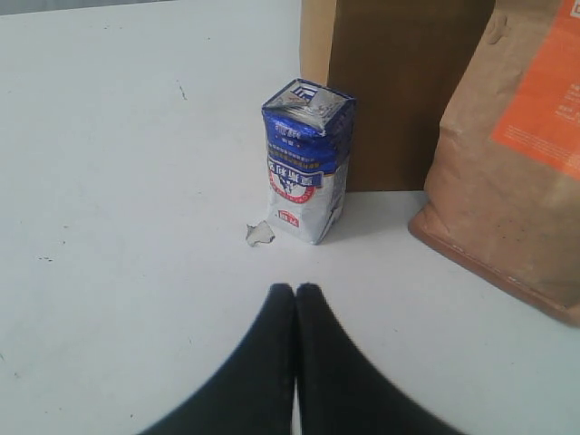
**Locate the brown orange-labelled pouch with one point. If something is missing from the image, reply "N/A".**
x=517, y=145

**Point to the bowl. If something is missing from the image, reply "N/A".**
N/A

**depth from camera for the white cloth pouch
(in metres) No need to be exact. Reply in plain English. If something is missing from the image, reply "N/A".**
N/A

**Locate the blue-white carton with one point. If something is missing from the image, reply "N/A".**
x=306, y=159

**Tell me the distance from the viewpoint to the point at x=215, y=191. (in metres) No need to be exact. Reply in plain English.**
In camera coordinates, the point at x=215, y=191 has a depth of 0.36 m.

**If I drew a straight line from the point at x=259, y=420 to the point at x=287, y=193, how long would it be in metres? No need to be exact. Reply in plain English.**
The 3D distance between the point at x=259, y=420 and the point at x=287, y=193 comes to 0.23 m.

